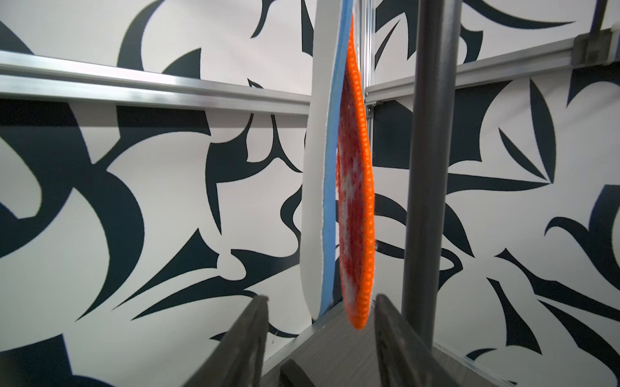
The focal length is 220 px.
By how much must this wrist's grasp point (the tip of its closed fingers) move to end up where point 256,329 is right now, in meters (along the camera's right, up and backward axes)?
(-0.022, 0.001, 0.016)

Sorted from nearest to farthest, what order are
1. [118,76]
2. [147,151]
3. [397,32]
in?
[118,76] < [147,151] < [397,32]

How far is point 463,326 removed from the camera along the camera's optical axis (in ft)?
1.341

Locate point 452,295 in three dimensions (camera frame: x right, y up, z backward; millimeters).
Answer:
(262, -197, -415)

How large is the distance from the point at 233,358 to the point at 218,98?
0.272 meters

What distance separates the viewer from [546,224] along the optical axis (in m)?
0.312

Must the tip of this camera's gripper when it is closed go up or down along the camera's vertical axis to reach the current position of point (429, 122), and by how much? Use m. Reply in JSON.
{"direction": "up", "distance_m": 0.085}

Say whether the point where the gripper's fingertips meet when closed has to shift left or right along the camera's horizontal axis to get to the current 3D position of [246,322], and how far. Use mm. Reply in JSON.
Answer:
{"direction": "left", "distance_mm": 24}

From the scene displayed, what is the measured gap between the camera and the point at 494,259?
14.22 inches

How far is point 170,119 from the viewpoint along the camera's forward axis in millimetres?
263

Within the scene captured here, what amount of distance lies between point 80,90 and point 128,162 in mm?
75

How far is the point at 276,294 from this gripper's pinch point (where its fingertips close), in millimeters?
343

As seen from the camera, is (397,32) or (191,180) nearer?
(191,180)

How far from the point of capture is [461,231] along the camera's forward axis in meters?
0.392

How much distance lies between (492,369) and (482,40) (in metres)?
0.524

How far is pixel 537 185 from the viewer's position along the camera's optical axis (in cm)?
31.4

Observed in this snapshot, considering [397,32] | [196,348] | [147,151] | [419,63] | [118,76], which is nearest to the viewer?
[419,63]

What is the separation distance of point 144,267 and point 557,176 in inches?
21.79

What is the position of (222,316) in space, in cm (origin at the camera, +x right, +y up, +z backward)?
(-14.4, -18.9, -33.3)

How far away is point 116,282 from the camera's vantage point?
244 millimetres

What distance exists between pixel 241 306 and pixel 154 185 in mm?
221

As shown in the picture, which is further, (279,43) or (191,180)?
(279,43)

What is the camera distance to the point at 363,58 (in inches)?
18.21

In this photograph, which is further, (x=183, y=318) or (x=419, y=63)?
(x=183, y=318)

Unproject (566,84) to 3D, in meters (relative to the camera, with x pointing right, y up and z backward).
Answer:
(0.328, 0.125, -0.281)

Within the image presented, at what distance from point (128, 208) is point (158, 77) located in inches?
5.52

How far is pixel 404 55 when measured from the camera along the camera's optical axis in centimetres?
42.1
